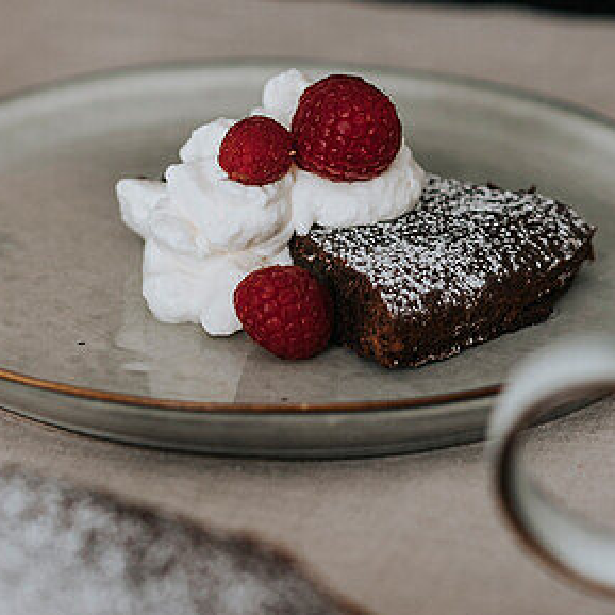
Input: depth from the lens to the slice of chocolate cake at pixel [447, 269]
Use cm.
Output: ~79.2 cm.
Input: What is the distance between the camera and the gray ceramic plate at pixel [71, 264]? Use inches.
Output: ~33.2 in.
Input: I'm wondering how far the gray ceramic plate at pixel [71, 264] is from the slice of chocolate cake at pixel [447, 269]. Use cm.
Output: ~10.5 cm.
